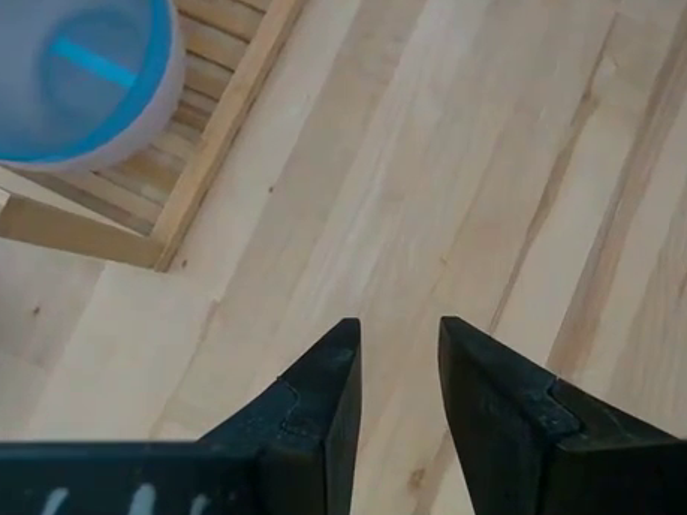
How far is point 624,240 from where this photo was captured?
1.145 ft

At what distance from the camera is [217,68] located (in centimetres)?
38.2

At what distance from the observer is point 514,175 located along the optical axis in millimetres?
360

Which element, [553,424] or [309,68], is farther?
[309,68]

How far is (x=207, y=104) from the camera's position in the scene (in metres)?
0.377

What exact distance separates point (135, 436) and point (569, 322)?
0.323 metres

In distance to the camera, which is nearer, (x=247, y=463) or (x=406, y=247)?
(x=247, y=463)

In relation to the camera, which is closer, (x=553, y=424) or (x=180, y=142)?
(x=553, y=424)

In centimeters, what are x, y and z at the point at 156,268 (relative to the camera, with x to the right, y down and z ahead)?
(-13.5, 0.8, 35.5)

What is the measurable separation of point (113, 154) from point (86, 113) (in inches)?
2.51

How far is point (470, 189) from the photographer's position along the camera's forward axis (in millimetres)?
361

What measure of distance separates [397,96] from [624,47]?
0.184 m

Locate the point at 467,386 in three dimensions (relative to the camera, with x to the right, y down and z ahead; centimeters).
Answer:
(2.2, 2.2, 8.3)

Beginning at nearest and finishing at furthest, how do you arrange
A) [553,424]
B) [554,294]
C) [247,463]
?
1. [247,463]
2. [553,424]
3. [554,294]

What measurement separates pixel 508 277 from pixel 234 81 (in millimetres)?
249

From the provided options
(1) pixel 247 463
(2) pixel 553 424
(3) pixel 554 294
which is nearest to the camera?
(1) pixel 247 463

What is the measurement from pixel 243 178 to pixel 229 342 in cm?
12.3

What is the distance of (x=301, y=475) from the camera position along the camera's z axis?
48 mm

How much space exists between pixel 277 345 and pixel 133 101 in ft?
0.617

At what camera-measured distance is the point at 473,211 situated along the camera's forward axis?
35.9 centimetres

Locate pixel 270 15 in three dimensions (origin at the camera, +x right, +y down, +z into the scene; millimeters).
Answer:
(-56, -184, 370)

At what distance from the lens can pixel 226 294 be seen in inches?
14.21

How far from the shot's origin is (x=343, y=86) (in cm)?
37.8
